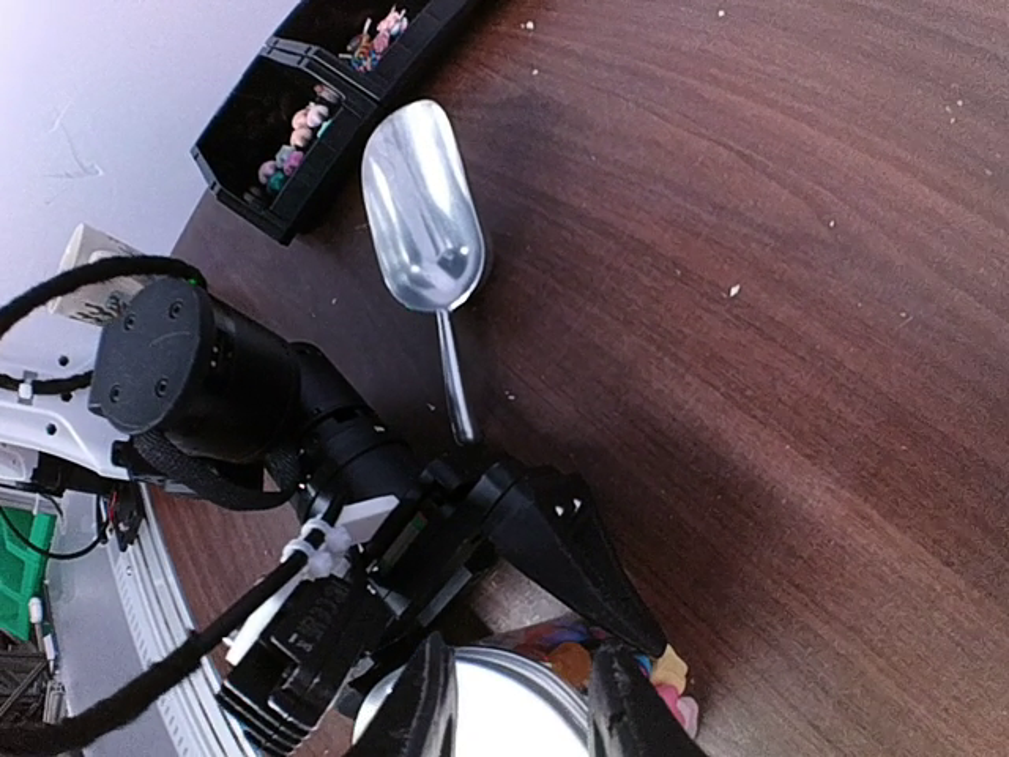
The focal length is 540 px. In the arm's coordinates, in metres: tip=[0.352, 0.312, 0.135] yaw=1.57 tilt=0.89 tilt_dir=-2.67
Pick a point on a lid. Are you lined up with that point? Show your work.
Lid: pixel (516, 708)
Going straight down, the gripper lands at: (674, 604)
Gap right in the picture ≈ -0.016 m
Gap up in the picture ≈ -0.018 m
Picture right, in the arm's axes = (cos(yaw), sin(yaw)) = (cos(1.57), sin(1.57)) = (0.001, 1.000)
Picture up, in the arm's axes = (-sin(yaw), cos(yaw)) = (-1.000, 0.001)
Move = gap right × picture right + gap up × picture up = -0.016 × (0.001, 1.000) + (-0.018) × (-1.000, 0.001) = (0.018, -0.016) m
Goal = tip + move = (0.352, 0.312) + (0.018, -0.016) = (0.370, 0.296) m
Length of the move = √(0.018² + (-0.016)²) = 0.024 m
Lined up (within 0.02 m)? 0.024 ≥ 0.02, so no
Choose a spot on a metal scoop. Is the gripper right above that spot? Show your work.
Metal scoop: pixel (421, 213)
Going straight down, the gripper lands at: (674, 604)
Gap right in the picture ≈ -0.096 m
Gap up in the picture ≈ 0.189 m
Picture right, in the arm's axes = (cos(yaw), sin(yaw)) = (cos(1.57), sin(1.57)) = (0.001, 1.000)
Picture up, in the arm's axes = (-sin(yaw), cos(yaw)) = (-1.000, 0.001)
Move = gap right × picture right + gap up × picture up = -0.096 × (0.001, 1.000) + 0.189 × (-1.000, 0.001) = (-0.189, -0.096) m
Goal = tip + move = (0.352, 0.312) + (-0.189, -0.096) = (0.163, 0.216) m
Length of the move = √((-0.189)² + (-0.096)²) = 0.212 m
Lined up (within 0.02 m)? 0.212 ≥ 0.02, so no
